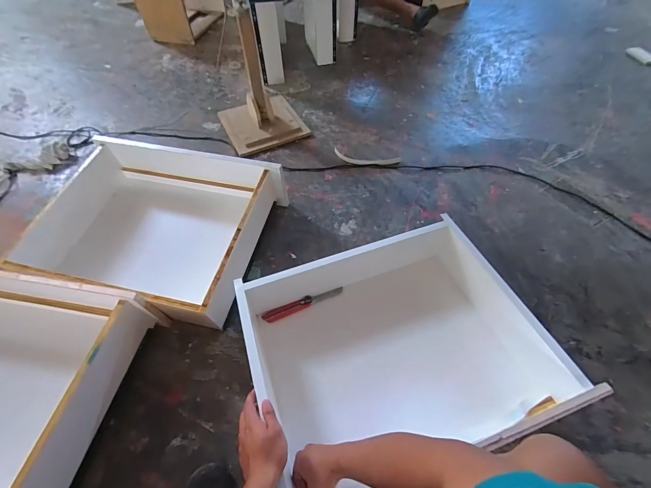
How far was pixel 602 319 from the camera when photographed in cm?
85.8

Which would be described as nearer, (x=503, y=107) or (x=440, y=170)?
(x=440, y=170)

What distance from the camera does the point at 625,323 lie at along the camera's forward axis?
0.85 meters

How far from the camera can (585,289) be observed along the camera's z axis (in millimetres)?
902

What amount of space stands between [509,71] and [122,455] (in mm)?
2194

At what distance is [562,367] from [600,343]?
0.26 m

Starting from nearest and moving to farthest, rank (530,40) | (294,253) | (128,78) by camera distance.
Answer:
(294,253) < (128,78) < (530,40)

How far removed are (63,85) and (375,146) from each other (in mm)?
1634

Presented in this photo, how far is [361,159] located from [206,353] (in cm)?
87.4

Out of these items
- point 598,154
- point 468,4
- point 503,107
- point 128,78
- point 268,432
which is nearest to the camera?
point 268,432

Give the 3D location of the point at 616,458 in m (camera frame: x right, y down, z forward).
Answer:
(0.622, 0.458, 0.663)

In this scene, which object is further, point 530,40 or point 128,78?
point 530,40

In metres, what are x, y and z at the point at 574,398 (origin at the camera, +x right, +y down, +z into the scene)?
(0.478, 0.297, 0.596)

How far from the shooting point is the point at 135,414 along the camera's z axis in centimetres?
70.9

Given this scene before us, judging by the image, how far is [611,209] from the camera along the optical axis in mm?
1084

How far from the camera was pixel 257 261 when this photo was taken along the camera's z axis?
0.95 meters

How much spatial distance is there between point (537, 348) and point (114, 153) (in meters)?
1.36

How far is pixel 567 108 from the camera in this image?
134.6 cm

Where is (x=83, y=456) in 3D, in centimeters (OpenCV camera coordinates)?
(-49.8, 43.9, 64.0)

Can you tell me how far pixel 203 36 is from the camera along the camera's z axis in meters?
1.83

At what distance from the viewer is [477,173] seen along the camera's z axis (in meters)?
1.17

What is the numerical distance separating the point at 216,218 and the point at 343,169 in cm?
52.6

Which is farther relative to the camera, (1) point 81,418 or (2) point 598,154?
(2) point 598,154
